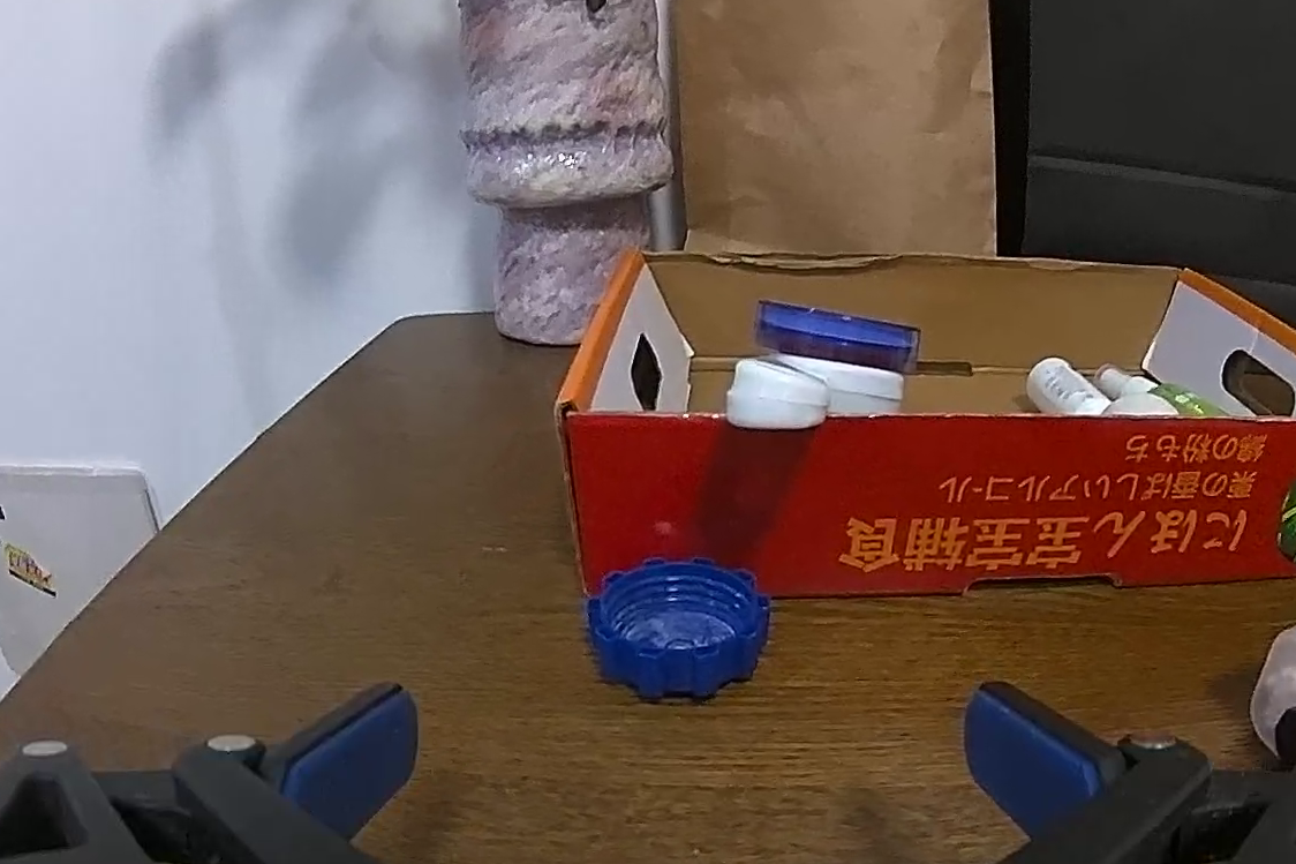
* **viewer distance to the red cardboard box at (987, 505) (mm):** 265
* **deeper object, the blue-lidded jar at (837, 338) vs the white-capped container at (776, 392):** blue-lidded jar
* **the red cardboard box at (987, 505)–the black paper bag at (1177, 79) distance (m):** 0.358
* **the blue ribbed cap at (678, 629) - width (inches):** 2.1
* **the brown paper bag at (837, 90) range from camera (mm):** 491
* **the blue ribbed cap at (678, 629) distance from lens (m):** 0.254
